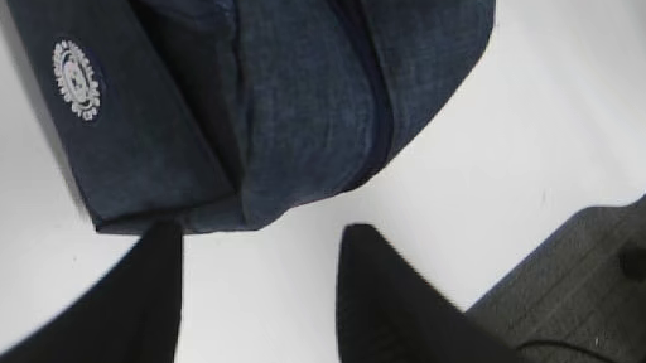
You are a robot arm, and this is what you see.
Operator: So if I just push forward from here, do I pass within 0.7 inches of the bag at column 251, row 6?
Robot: no
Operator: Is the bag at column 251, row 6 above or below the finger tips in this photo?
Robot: above
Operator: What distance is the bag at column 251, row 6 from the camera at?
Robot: 6.8 inches
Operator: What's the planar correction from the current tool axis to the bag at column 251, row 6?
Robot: 0.1 inches left, 1.5 inches up
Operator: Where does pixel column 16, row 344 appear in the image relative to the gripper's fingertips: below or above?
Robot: below
